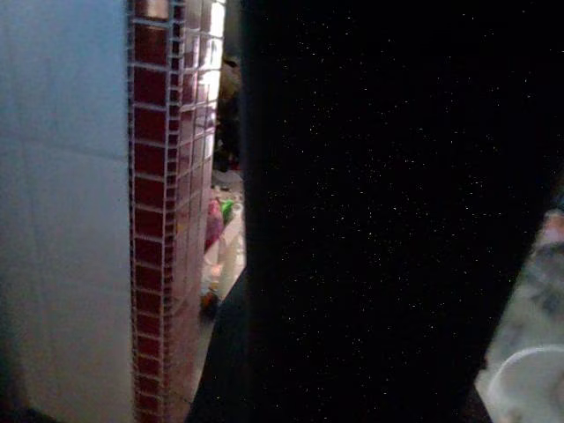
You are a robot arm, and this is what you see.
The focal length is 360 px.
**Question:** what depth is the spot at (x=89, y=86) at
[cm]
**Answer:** 43.8 cm

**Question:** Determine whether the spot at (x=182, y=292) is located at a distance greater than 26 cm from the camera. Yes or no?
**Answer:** yes

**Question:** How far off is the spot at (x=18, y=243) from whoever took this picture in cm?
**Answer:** 56.9 cm

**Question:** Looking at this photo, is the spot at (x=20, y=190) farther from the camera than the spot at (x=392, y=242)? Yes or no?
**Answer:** yes

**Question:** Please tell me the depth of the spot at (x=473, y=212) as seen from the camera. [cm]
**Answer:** 6.0 cm

